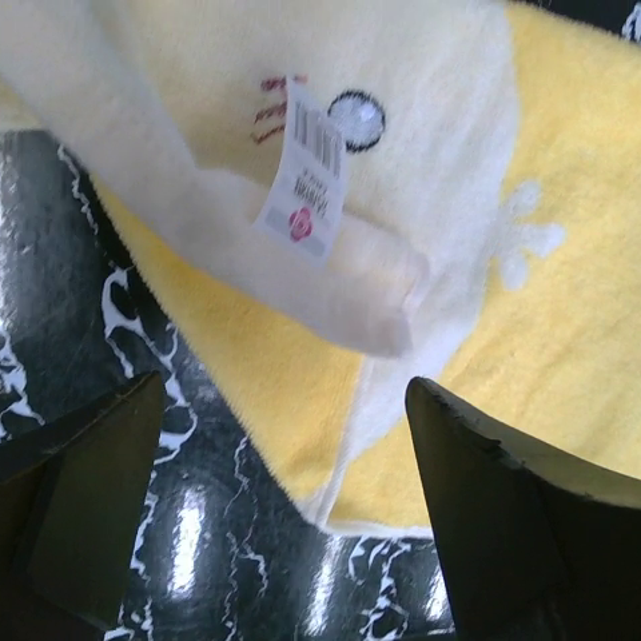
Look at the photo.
1. Is the towel located at x=532, y=147 to your left, gripper-wise?
no
2. Compute the depth of the white label in camera coordinates. Use cm.
15.7 centimetres
3. What lateral offset do the fingertips have to make up to be aligned with the white label? Use cm.
right by 0.5 centimetres
4. How deep is the towel located at x=532, y=147 relative to the fingertips, in the gripper's pointing direction? Use cm.
8.8 centimetres
